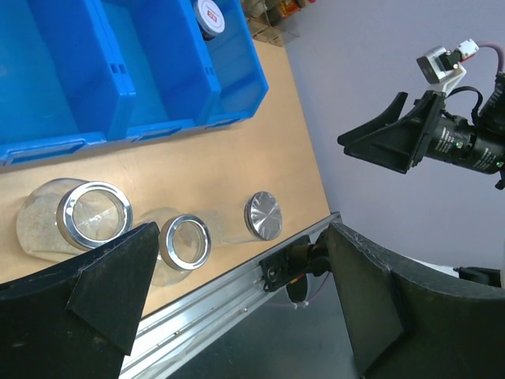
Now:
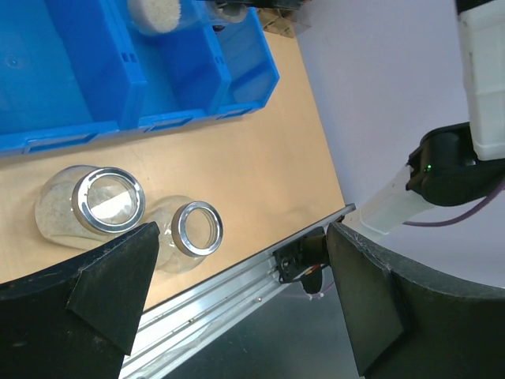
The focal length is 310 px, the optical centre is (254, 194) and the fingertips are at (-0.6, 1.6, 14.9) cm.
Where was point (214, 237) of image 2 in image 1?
[201, 251]
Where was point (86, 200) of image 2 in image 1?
[71, 216]
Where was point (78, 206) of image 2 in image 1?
[63, 221]
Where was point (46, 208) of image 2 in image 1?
[29, 221]
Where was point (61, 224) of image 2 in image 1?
[43, 239]
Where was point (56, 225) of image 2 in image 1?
[38, 239]
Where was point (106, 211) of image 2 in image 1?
[92, 227]
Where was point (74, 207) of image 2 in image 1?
[59, 221]
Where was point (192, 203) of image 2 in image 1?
[180, 216]
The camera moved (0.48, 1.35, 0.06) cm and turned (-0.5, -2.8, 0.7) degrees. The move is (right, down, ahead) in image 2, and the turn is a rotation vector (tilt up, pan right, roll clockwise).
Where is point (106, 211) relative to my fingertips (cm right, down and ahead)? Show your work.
Match in image 1: (92, 227)
Lens distortion: small
Corrected for the turn = (92, 227) rotated by (0.5, 2.8, -0.7) degrees = (111, 225)
Shift in y = 225 − 211 = 14 px
Pixels from centre = 225 − 194 = 31 px
Depth = (focal length × move down − pixels from centre × move ahead) / shift = (310 × 1.35 − 31 × 0.06) / 14 = (418.5 − 1.86) / 14 = 416.64 / 14 = 29.8 cm
Right of the camera = (x − centre x) × depth / focal length = (106 − 254) × 29.8 / 310 = -14.2 cm
Down from the camera = (y − centre y) × depth / focal length = (211 − 194) × 29.8 / 310 = 1.6 cm
From the fingertips = (right, down, depth) − fingertips = (-14.2, 1.6, 29.8) − (-0.6, 1.6, 14.9) = (-13.6, 0.0, 14.9) cm
Would the fingertips close on that exact spot? no
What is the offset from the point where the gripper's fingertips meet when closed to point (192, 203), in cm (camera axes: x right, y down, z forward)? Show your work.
Match in image 1: (180, 216)
Lens distortion: small
Corrected for the turn = (180, 216) rotated by (0.5, 2.8, -0.7) degrees = (196, 214)
Shift in y = 214 − 203 = 11 px
Pixels from centre = 214 − 194 = 20 px
Depth = (focal length × move down − pixels from centre × move ahead) / shift = (310 × 1.35 − 20 × 0.06) / 11 = (418.5 − 1.2) / 11 = 417.3 / 11 = 37.9 cm
Right of the camera = (x − centre x) × depth / focal length = (192 − 254) × 37.9 / 310 = -7.6 cm
Down from the camera = (y − centre y) × depth / focal length = (203 − 194) × 37.9 / 310 = 1.1 cm
From the fingertips = (right, down, depth) − fingertips = (-7.6, 1.1, 37.9) − (-0.6, 1.6, 14.9) = (-7.0, -0.5, 23.0) cm
Would the fingertips close on that exact spot? no
